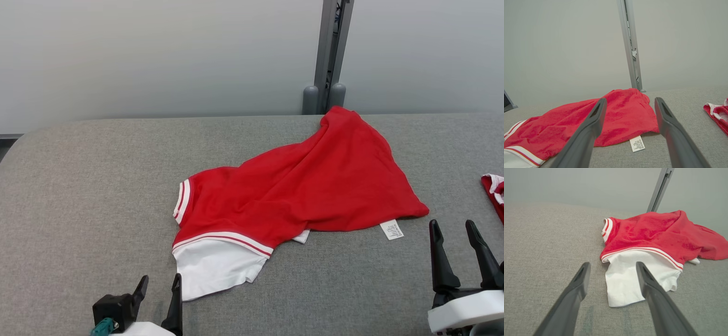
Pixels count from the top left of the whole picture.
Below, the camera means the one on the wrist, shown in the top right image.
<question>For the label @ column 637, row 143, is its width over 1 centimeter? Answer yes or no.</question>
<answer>yes</answer>
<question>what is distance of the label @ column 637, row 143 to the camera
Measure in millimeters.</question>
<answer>Looks like 235 millimeters.</answer>
